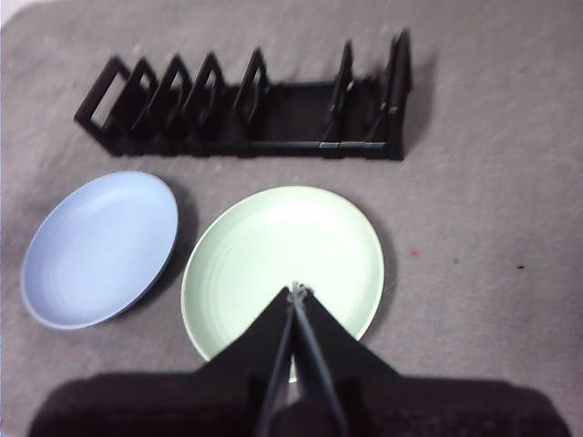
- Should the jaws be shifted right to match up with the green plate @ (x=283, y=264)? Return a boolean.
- false
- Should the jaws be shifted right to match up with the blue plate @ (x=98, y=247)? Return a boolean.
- false
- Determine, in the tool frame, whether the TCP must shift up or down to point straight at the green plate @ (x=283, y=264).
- down
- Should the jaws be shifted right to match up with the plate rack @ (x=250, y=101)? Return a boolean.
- false
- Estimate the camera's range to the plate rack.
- 53.4cm
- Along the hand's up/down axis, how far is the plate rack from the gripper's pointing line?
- up: 2.0cm
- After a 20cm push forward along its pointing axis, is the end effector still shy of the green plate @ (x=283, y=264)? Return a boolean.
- true
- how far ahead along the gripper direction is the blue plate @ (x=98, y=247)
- 33.9cm
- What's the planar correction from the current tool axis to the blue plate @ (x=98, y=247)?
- left: 24.2cm, down: 14.3cm
